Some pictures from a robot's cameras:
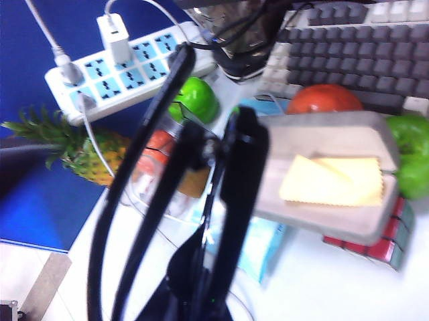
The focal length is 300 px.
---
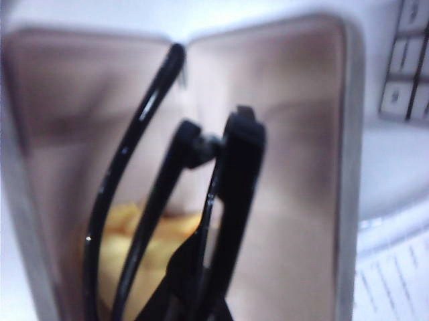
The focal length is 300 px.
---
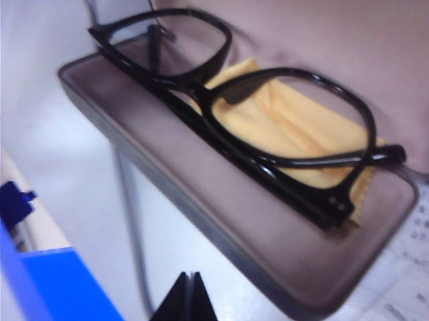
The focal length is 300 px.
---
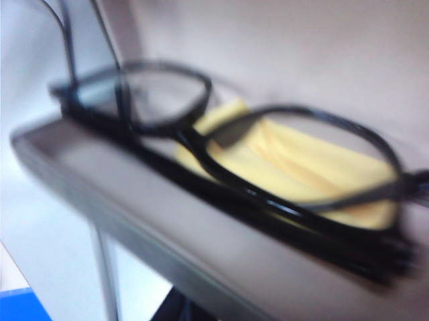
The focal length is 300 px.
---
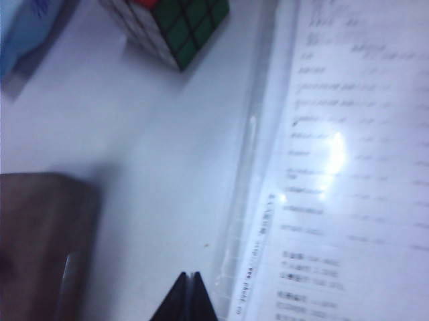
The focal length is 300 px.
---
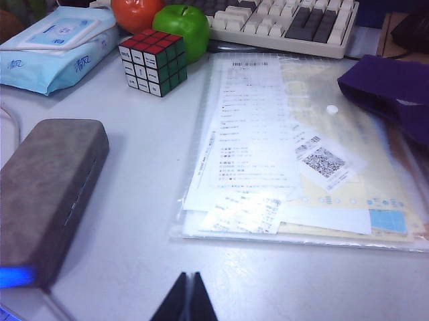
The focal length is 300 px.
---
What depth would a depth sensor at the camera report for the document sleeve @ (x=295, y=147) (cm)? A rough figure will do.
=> 29 centimetres.
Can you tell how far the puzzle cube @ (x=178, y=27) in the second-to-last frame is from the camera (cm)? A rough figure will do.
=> 18 centimetres.
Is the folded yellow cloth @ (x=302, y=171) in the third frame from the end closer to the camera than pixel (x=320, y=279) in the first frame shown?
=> Yes.
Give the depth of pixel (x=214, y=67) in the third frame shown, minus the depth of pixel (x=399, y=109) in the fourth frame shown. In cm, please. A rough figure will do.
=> 2 centimetres.
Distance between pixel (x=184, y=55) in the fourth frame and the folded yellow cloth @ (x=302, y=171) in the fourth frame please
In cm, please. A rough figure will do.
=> 9 centimetres.
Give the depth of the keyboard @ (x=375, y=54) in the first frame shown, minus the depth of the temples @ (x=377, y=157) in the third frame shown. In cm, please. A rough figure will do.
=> 23 centimetres.
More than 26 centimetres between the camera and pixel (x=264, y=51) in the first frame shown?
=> Yes.
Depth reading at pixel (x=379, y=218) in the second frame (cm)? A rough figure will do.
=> 17 centimetres.
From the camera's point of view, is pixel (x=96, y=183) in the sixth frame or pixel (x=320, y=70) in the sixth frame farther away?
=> Pixel (x=320, y=70) in the sixth frame.
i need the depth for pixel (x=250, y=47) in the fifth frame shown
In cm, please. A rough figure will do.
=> 21 centimetres.
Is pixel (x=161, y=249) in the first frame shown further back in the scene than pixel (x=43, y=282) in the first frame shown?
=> No.
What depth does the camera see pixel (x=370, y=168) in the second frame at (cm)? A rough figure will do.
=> 16 centimetres.
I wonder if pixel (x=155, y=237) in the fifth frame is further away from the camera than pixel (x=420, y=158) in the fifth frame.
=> Yes.
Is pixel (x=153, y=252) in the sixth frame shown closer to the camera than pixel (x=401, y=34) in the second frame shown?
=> No.
